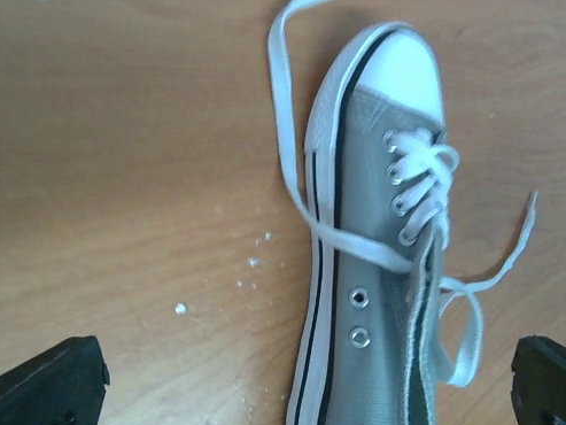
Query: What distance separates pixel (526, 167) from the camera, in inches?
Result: 14.9 in
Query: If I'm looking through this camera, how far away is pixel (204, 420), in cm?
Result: 20.2 cm
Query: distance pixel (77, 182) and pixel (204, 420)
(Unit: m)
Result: 0.116 m
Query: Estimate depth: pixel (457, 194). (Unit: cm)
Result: 31.9 cm
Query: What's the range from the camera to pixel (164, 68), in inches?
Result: 8.0 in
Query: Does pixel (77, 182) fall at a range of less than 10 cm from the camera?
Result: no
